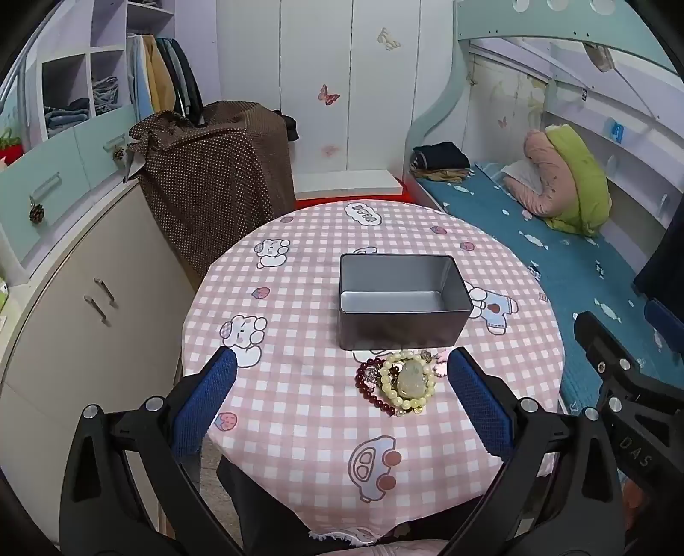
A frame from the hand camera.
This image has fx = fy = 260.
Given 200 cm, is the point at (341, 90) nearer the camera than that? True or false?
True.

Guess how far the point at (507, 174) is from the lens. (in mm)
About 1301 mm.

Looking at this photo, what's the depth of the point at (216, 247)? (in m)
About 0.960 m.

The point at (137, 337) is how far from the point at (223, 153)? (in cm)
About 67.3 cm.

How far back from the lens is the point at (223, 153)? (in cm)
About 71.3 cm.

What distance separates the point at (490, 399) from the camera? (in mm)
About 68 mm.

